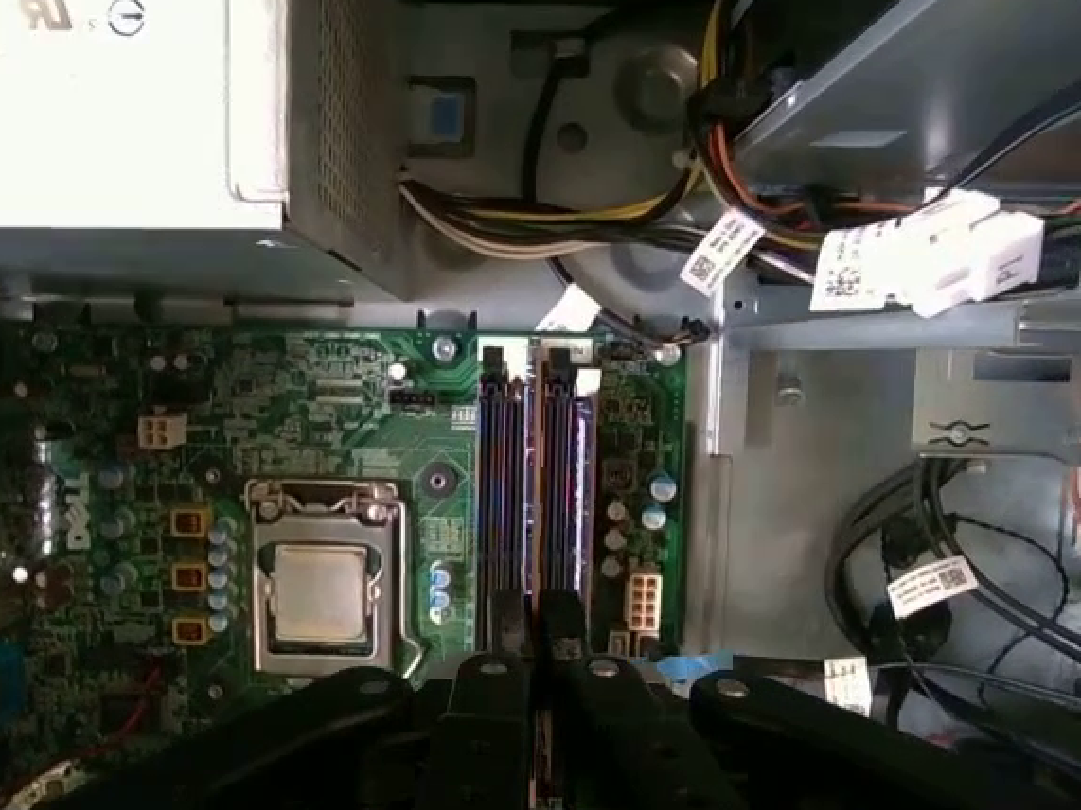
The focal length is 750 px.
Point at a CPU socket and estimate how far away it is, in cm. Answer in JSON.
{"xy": [330, 538], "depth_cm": 24.5}
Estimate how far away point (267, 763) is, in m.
0.09
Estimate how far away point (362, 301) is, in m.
0.25
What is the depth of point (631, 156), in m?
0.25
